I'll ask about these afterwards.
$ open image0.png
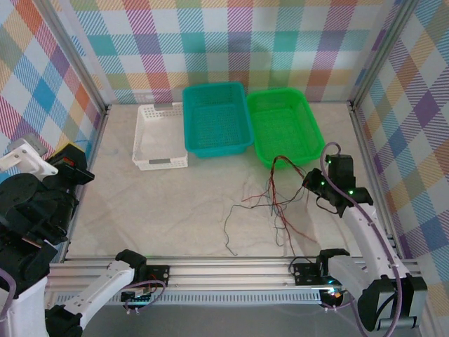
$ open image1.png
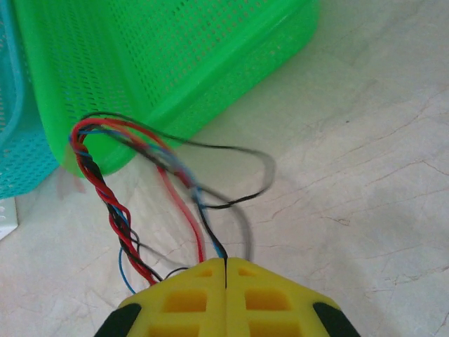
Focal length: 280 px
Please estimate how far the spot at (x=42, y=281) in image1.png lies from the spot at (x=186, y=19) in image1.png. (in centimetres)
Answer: roughly 39.6 centimeters
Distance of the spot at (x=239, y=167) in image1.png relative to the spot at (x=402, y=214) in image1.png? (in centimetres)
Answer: roughly 12.8 centimeters
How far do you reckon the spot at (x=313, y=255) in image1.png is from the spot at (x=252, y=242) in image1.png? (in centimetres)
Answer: roughly 5.1 centimeters
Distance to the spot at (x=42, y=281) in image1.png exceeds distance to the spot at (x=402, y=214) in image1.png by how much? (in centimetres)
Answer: roughly 20.3 centimeters
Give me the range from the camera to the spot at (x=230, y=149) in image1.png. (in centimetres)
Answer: roughly 25.5 centimeters
